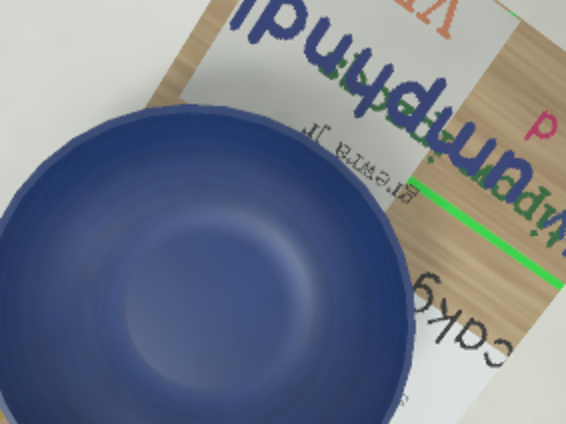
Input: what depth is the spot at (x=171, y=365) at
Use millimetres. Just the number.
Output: 259
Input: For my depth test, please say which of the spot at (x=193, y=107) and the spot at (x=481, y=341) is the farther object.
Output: spot at (x=481, y=341)
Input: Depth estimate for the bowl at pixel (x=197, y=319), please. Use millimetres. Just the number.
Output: 258
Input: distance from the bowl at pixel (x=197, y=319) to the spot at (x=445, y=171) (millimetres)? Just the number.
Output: 124
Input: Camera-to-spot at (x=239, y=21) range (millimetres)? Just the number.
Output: 258
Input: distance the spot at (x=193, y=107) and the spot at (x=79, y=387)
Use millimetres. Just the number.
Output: 129
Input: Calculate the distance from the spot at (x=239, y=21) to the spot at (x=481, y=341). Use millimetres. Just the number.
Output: 173
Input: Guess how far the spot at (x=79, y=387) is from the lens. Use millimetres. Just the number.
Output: 247
